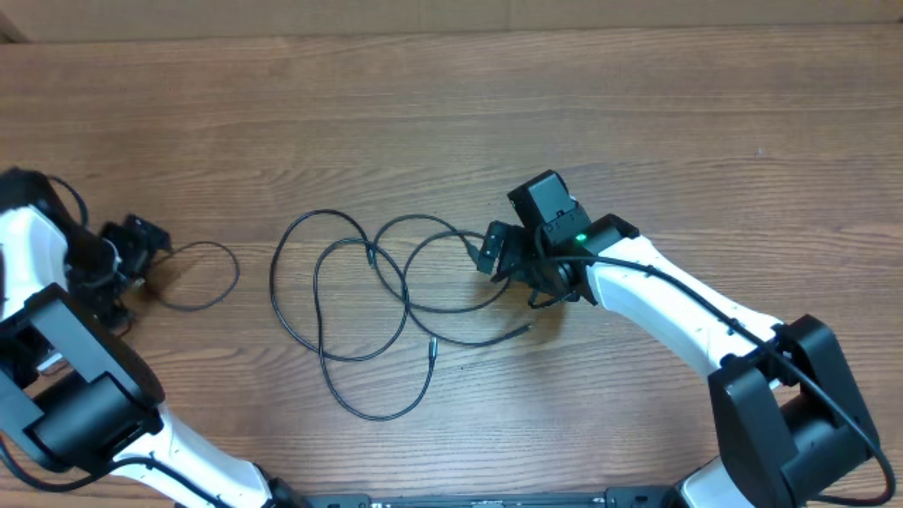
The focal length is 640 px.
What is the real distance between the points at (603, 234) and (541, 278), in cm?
14.8
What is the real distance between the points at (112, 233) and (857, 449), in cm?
80.9
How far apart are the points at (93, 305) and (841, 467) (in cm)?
79.0
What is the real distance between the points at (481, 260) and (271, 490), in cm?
35.8
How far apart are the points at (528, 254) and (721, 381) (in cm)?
35.2
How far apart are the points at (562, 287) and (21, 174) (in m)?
0.605
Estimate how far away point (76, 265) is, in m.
0.710
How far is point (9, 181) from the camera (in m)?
0.699
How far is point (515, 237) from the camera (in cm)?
79.6
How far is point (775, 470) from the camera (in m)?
0.442
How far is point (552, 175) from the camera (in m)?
0.679
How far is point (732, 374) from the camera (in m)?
0.445
